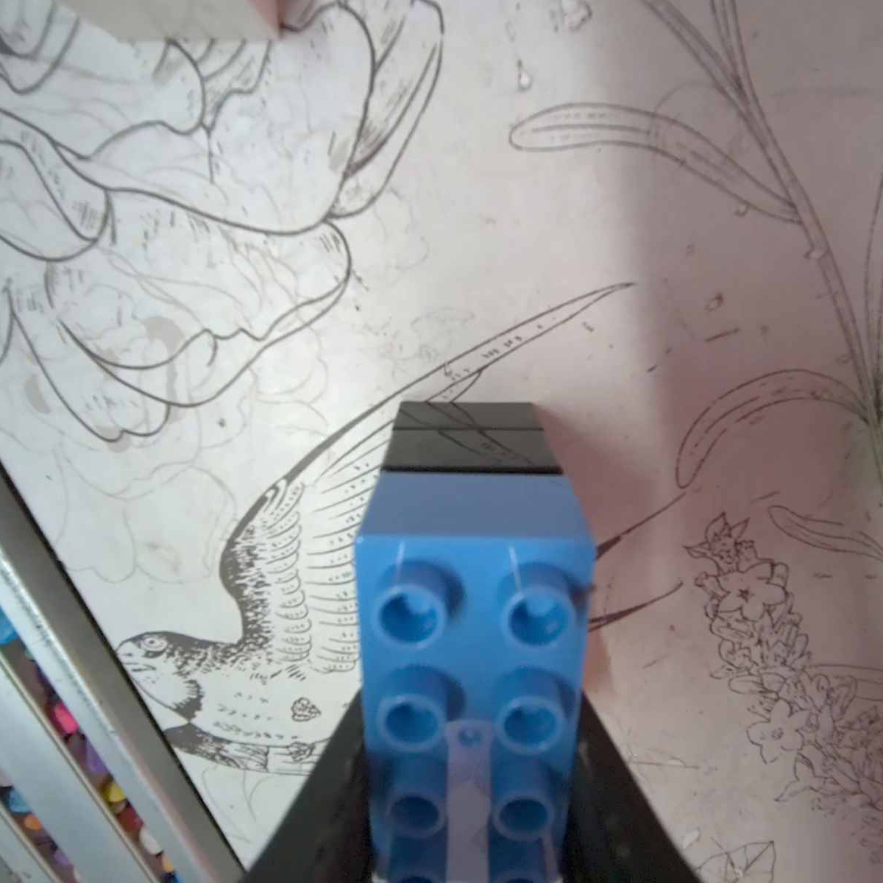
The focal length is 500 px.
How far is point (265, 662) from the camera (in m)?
0.141
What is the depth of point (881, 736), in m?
0.157
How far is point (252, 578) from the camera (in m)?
0.132
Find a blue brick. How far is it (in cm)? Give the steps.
Pixel: (477, 553)
Endpoints: (363, 676), (580, 676)
Size in the image = 580 - 363 = 217 px
Physical size ≈ 3.1 cm
Depth = focal length · physical size / size in the image = 500 · 3.1 / 217 = 7.1 cm
